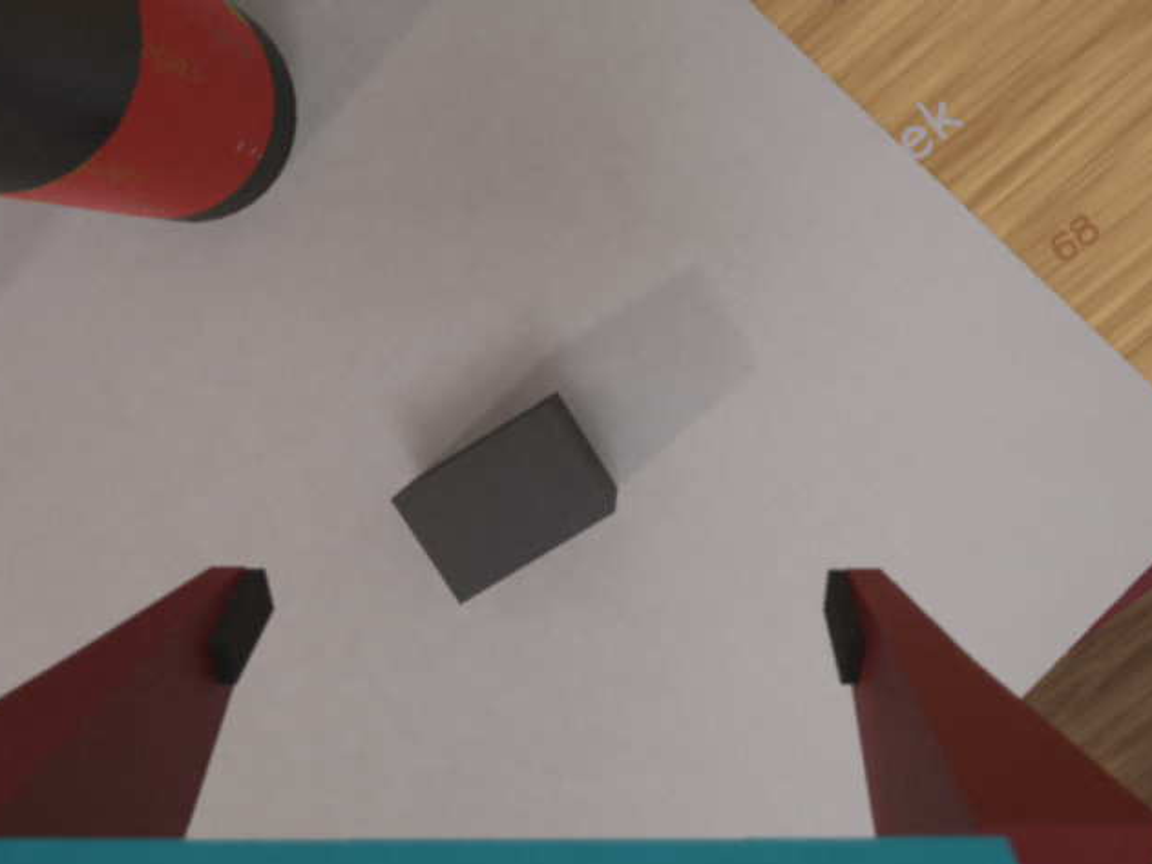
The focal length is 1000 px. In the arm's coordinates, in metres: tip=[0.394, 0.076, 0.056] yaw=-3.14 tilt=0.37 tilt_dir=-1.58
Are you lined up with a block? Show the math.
Block: at (508, 497)
Spot straight below the gripper: (584, 473)
Offset right in the image ≈ -0.016 m
Offset up in the image ≈ -0.006 m
Image right, in the arm's axes = (cos(yaw), sin(yaw)) = (cos(-3.14), sin(-3.14)) = (-1.000, -0.002)
Image up, in the arm's axes = (-sin(yaw), cos(yaw)) = (0.002, -1.000)
Move = offset right * image right + offset up * image up = -0.016 * (-1.000, -0.002) + (-0.006) * (0.002, -1.000) = (0.016, 0.006) m
Target = tip + move = (0.394, 0.076) + (0.016, 0.006) = (0.410, 0.082) m
Distance to move = sqrt(0.016^2 + 0.006^2) = 0.017 m
Lined up (within 0.02 m)? 0.017 < 0.02, so yes
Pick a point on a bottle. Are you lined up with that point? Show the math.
Bottle: at (88, 103)
Spot straight below the gripper: (584, 473)
Offset right in the image ≈ -0.071 m
Offset up in the image ≈ 0.066 m
Image right, in the arm's axes = (cos(yaw), sin(yaw)) = (cos(-3.14), sin(-3.14)) = (-1.000, -0.002)
Image up, in the arm's axes = (-sin(yaw), cos(yaw)) = (0.002, -1.000)
Move = offset right * image right + offset up * image up = -0.071 * (-1.000, -0.002) + 0.066 * (0.002, -1.000) = (0.071, -0.066) m
Target = tip + move = (0.394, 0.076) + (0.071, -0.066) = (0.465, 0.010) m
Distance to move = sqrt(0.071^2 + (-0.066)^2) = 0.097 m
Lined up (within 0.02 m)? 0.097 >= 0.02, so no
